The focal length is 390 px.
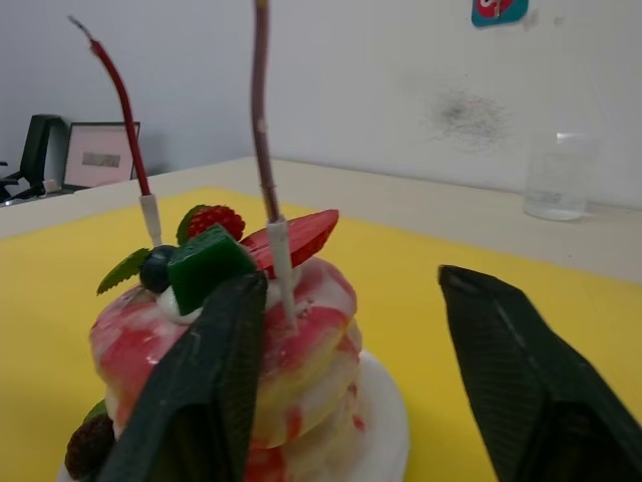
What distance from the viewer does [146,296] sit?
12.1cm

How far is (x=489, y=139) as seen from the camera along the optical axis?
2.029 ft

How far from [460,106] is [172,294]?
631 mm

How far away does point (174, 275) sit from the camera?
0.329 ft

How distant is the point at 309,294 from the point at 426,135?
0.621 meters

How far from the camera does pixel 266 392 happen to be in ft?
0.341

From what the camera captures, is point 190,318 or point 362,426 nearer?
point 190,318

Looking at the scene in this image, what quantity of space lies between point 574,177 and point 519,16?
0.826 feet

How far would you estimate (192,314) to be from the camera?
0.339ft

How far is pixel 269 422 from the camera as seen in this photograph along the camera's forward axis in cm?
10.8

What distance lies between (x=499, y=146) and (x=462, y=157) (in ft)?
0.194

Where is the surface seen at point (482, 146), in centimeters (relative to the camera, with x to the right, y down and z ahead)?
(25.8, -14.6, 62.9)

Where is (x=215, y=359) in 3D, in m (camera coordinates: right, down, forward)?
(-0.018, 0.021, 0.066)

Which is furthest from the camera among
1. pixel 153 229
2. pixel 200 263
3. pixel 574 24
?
pixel 574 24

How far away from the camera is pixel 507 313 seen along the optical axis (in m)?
0.072

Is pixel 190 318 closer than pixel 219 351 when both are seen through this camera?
No

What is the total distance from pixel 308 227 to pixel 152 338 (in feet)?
0.179

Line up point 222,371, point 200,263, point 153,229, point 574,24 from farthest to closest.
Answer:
point 574,24, point 153,229, point 200,263, point 222,371

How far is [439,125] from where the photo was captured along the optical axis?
26.10 inches

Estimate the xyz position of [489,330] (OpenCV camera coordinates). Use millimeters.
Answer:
(32, 18, 76)

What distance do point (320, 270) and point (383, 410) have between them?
2.55 inches

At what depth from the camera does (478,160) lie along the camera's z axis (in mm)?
636

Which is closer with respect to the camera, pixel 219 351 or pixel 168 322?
pixel 219 351
